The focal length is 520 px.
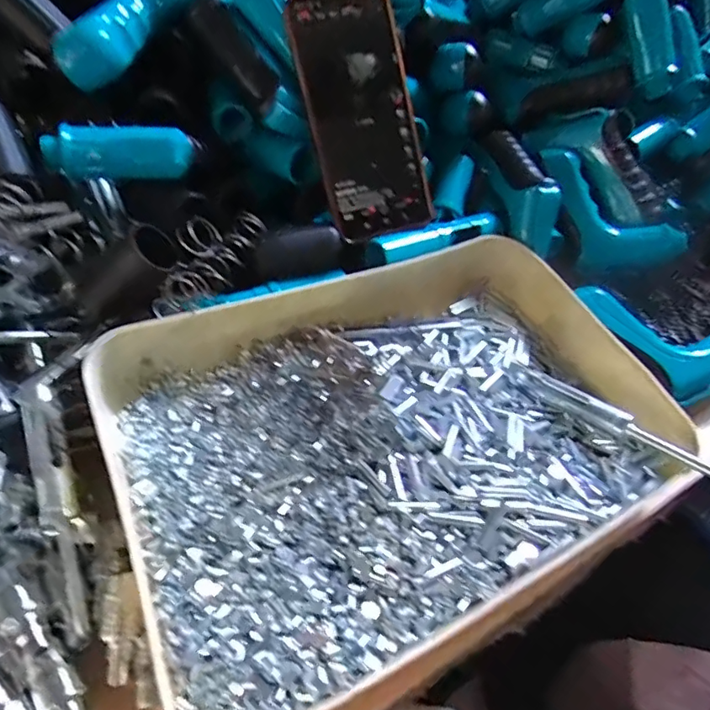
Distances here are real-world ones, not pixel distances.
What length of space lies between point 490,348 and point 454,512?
0.159 metres

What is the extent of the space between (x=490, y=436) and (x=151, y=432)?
0.206m

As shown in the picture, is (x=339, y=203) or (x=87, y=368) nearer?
(x=87, y=368)

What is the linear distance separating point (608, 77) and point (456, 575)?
43.0 centimetres

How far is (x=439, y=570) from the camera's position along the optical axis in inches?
10.39

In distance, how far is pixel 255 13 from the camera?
0.359 meters

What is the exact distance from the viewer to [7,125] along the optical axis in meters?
0.324

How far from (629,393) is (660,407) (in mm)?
22

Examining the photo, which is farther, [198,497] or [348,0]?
[348,0]

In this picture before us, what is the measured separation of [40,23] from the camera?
1.155 feet

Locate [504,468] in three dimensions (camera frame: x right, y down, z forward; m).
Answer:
(0.086, 0.065, 0.301)

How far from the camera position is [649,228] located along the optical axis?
1.417ft

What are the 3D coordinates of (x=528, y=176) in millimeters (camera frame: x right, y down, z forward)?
(140, -144, 421)

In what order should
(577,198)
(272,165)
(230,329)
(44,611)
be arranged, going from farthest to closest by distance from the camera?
(577,198), (272,165), (230,329), (44,611)

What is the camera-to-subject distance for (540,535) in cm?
28.2

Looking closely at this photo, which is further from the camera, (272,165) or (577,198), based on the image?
(577,198)

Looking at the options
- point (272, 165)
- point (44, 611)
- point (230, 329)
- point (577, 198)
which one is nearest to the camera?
point (44, 611)

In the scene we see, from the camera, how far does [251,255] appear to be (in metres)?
0.351

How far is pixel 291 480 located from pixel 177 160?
21.2cm

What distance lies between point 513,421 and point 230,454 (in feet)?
0.580

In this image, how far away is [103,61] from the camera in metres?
0.340

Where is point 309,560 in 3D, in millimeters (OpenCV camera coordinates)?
(-23, 105, 268)

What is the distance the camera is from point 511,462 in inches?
12.05
